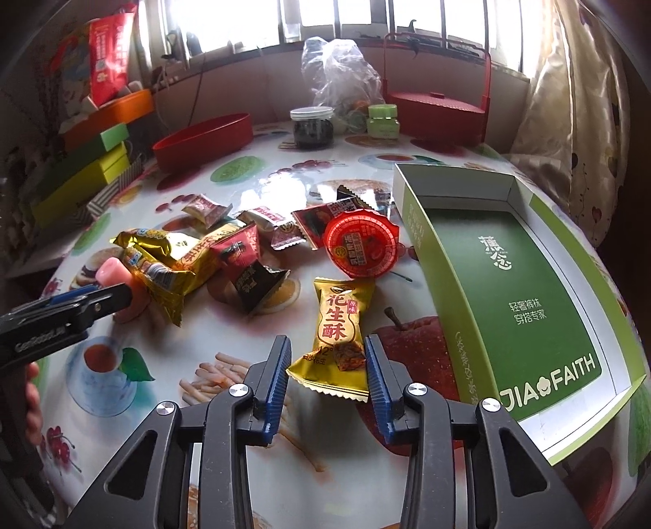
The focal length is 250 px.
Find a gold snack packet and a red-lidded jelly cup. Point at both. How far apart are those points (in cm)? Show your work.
Gold snack packet: at (335, 364), depth ~ 10.9 cm
Red-lidded jelly cup: at (360, 241), depth ~ 15.2 cm
Gap in the image plane ~ 6.4 cm
Depth gap = 15.2 - 10.9 = 4.3 cm
Distance = sqrt(gap in the image plane**2 + depth gap**2) = sqrt(6.4**2 + 4.3**2) = 7.7 cm
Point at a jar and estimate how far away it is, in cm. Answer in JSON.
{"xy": [313, 122], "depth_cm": 34.1}
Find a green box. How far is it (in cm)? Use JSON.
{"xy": [518, 263], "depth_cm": 16.0}
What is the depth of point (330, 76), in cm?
35.1
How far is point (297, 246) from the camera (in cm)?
19.4
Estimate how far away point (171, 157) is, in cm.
34.8
